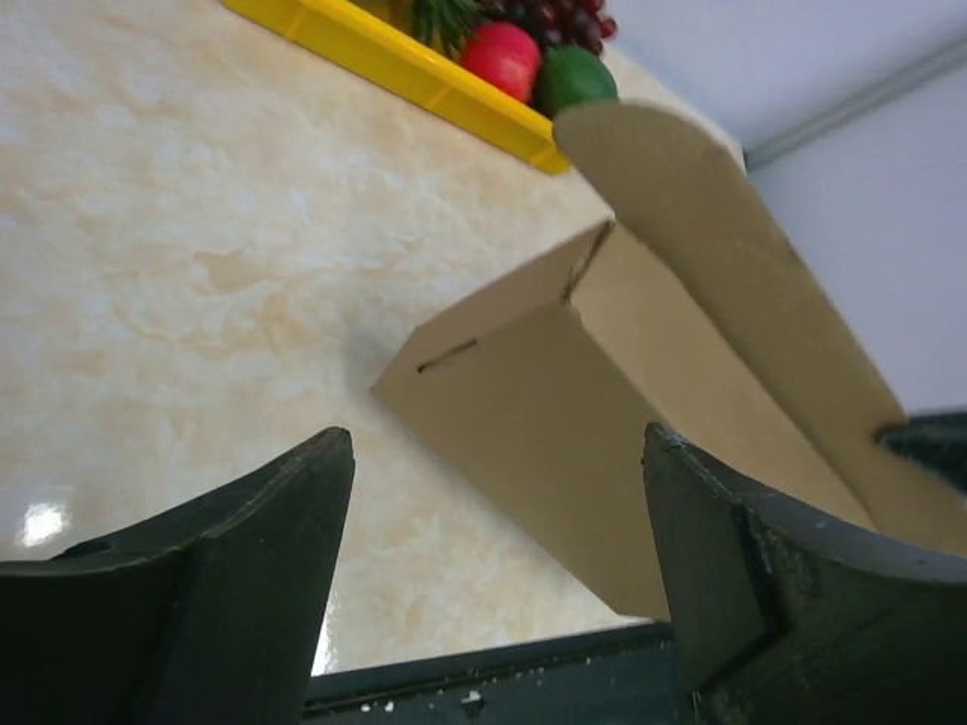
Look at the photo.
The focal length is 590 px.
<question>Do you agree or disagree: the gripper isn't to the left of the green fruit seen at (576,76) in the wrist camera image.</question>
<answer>Disagree</answer>
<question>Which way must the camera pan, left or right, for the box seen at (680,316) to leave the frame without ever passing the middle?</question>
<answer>Left</answer>
